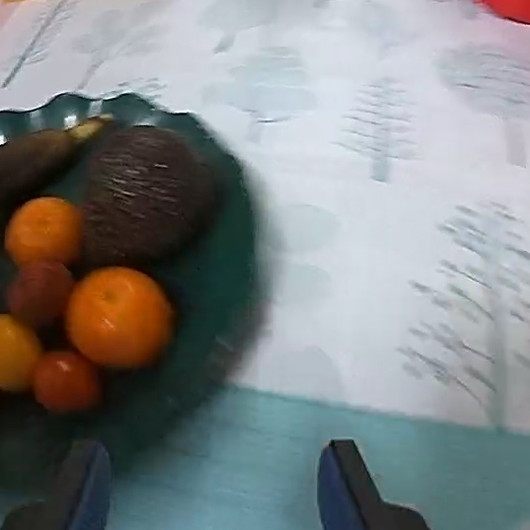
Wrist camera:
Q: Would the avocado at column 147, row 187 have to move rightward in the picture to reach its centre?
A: yes
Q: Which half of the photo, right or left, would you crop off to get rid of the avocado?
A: left
